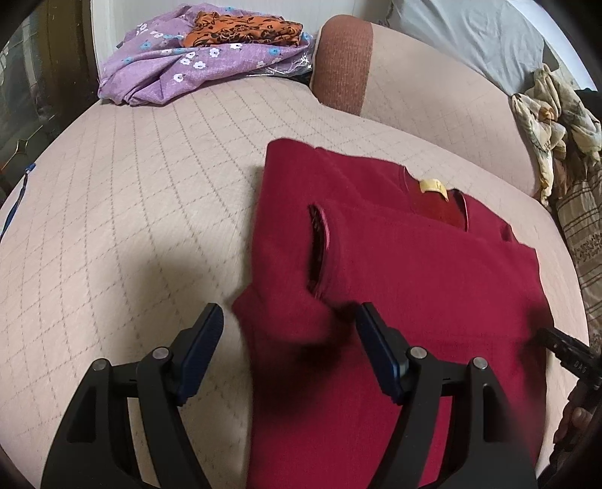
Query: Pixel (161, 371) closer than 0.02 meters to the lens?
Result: nope
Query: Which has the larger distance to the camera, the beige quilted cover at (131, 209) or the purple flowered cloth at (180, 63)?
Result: The purple flowered cloth sits farther back.
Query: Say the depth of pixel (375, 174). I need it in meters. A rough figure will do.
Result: Estimated at 0.23 meters.
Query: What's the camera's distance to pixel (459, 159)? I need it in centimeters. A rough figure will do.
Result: It's about 37 centimeters away.
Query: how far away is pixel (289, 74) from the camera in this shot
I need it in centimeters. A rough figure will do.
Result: That's 37 centimeters.
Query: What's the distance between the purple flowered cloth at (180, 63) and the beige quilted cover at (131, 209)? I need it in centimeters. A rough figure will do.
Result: About 29 centimeters.
